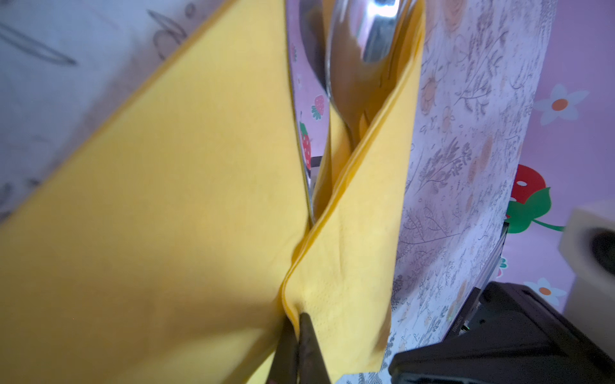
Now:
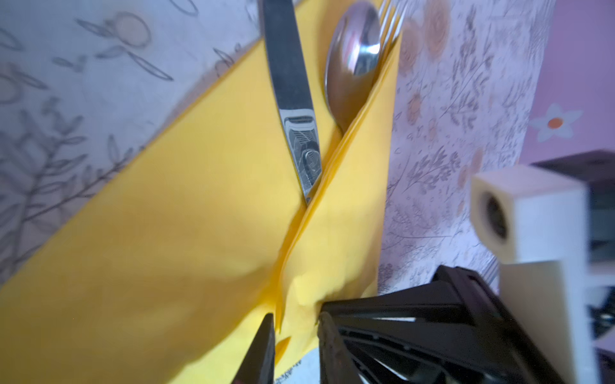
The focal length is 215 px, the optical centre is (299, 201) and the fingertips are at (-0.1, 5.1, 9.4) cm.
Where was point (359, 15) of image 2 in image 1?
out of view
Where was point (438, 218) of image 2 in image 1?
[448, 217]
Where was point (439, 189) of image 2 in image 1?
[450, 185]
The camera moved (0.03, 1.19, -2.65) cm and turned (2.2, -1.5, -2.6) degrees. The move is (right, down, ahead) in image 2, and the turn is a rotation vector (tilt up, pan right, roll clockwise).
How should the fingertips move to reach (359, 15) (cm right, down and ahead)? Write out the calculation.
Match in image 1: out of view, so can't triangulate
Depth ≈ 8.9 cm
Right of the camera ≈ 2.5 cm
Down from the camera ≈ -7.2 cm
Offset = (right, down, depth) - fingertips = (2.5, -7.2, 8.9) - (-0.1, 5.1, 9.4) = (2.6, -12.3, -0.5) cm
If I closed now, would that point be between the fingertips? no
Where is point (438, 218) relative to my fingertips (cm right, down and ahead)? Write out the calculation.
Match in image 1: (448, 217)
Lens distortion: small
Corrected for the turn = (448, 217) rotated by (-2.2, 1.5, 2.6) degrees = (456, 233)
Parallax in x = 456 - 438 = 18 px
Pixels from centre = 456 - 299 = 157 px
Depth = (focal length × move right - pixels from centre × move ahead) / parallax = (215 × 0.03 - 157 × (-2.65)) / 18 = (6.45 - (-416.05)) / 18 = 422.5 / 18 = 23.5 cm
Right of the camera ≈ 15.3 cm
Down from the camera ≈ 1.7 cm
Offset = (right, down, depth) - fingertips = (15.3, 1.7, 23.5) - (-0.1, 5.1, 9.4) = (15.4, -3.4, 14.1) cm
If I closed now, would that point be between the fingertips? no
